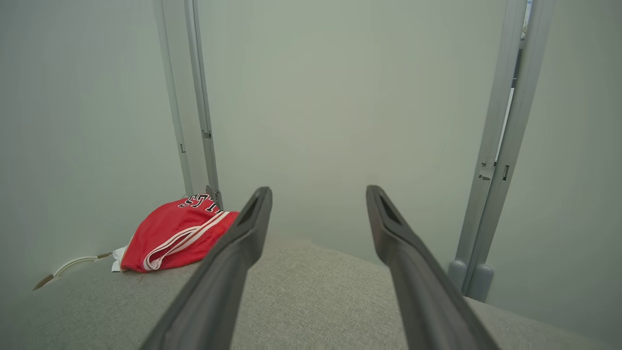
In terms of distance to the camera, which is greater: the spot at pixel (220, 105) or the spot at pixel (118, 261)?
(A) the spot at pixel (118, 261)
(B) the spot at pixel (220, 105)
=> (B)
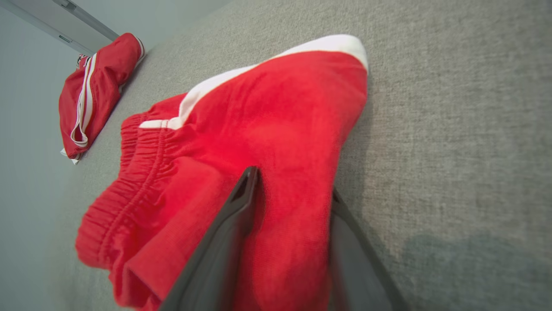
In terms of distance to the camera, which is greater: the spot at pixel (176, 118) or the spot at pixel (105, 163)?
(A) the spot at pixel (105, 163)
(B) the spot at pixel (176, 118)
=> (A)
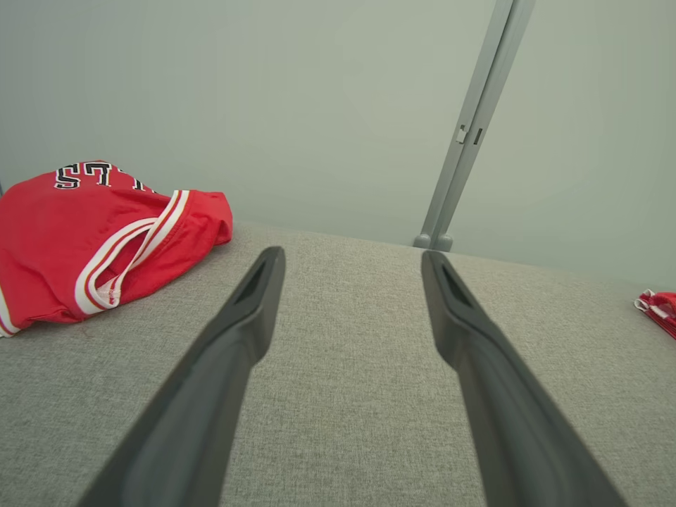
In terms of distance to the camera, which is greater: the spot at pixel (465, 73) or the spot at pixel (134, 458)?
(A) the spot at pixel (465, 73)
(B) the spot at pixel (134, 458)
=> (A)
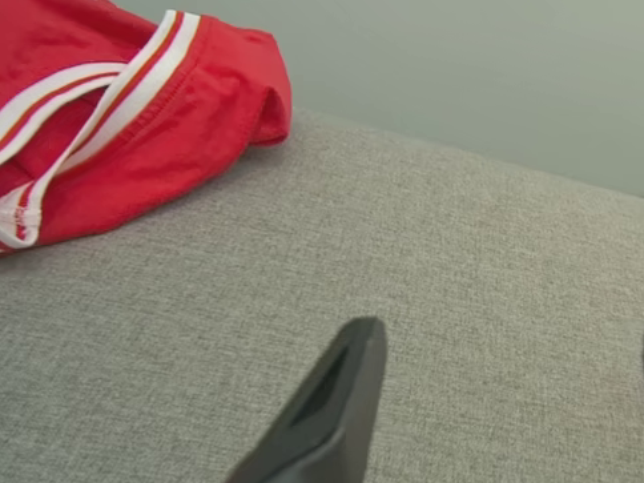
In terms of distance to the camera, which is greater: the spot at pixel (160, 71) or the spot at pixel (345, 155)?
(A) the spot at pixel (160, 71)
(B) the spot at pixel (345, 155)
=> (B)
